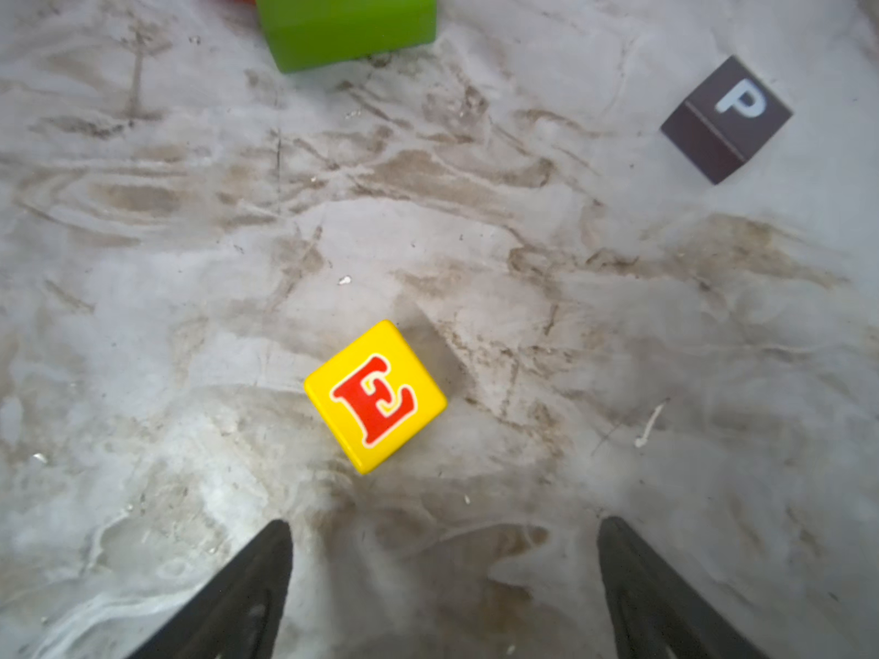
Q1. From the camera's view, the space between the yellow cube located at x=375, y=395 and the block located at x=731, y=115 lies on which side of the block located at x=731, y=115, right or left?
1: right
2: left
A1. 2: left

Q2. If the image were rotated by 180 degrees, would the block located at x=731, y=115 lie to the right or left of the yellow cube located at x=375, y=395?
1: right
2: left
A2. 2: left

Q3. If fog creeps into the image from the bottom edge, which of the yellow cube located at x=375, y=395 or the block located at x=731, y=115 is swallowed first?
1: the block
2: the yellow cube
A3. 2: the yellow cube

